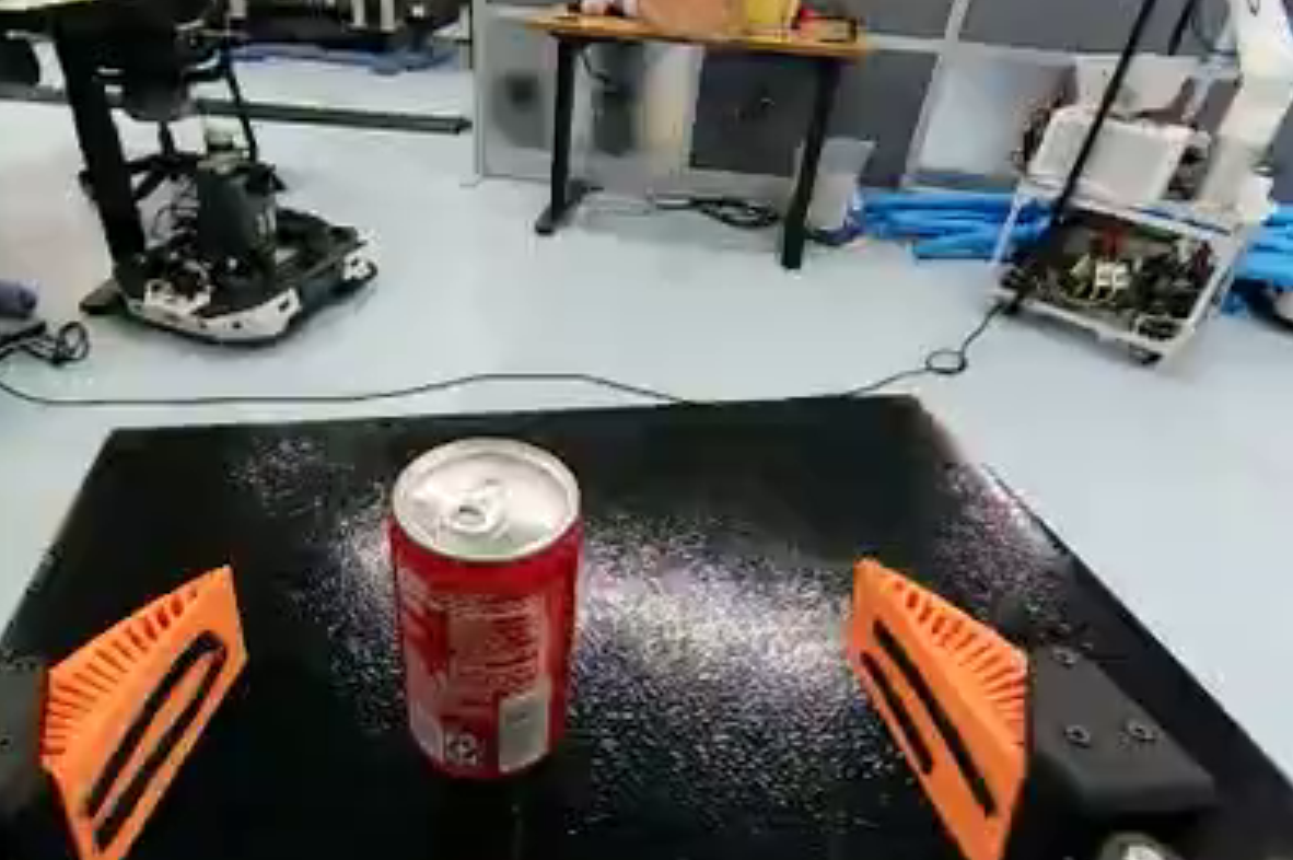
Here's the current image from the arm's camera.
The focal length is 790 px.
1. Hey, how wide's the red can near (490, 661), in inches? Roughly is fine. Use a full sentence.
The physical width of the red can near (490, 661) comes out to 2 inches.
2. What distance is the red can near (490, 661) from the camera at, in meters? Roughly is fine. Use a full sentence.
Relative to the camera, the red can near (490, 661) sits at a depth of 0.23 meters.
